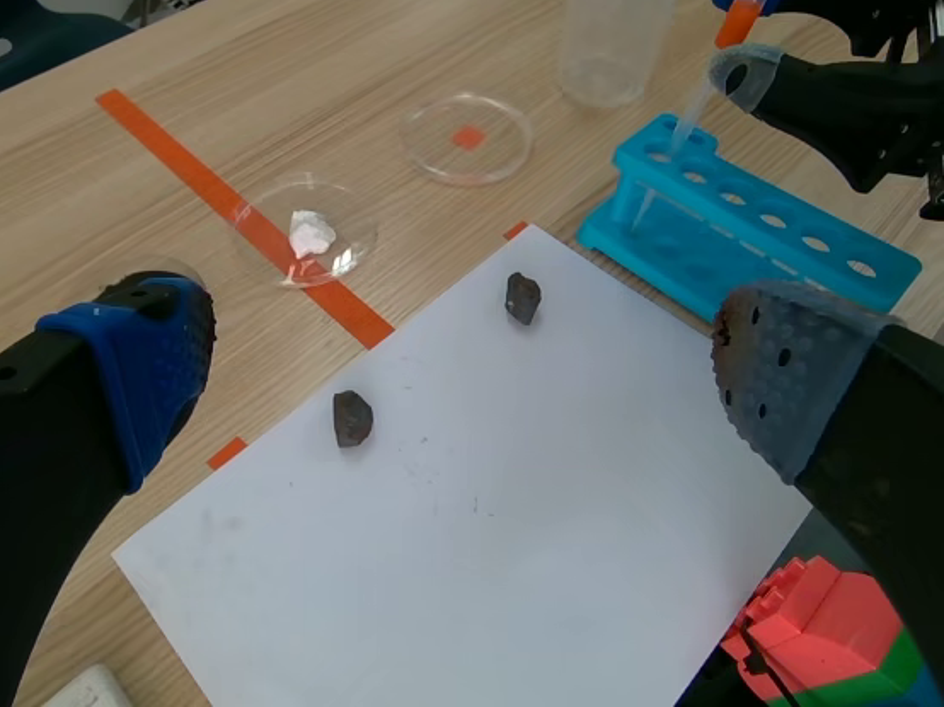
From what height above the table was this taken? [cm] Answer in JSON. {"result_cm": 30.7}
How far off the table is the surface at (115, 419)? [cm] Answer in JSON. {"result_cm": 22.3}
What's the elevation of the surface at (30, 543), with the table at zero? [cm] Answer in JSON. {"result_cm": 22.8}
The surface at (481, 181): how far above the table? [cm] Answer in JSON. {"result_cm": 0.0}
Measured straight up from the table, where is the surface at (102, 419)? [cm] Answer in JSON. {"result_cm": 22.5}
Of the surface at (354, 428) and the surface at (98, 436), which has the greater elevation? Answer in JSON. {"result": "surface at (98, 436)"}
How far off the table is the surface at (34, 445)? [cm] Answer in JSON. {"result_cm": 23.5}
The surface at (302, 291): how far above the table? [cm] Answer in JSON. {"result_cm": 0.0}
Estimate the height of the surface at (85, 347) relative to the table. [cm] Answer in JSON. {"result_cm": 23.5}
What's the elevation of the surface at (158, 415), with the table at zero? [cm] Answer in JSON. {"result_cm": 21.4}
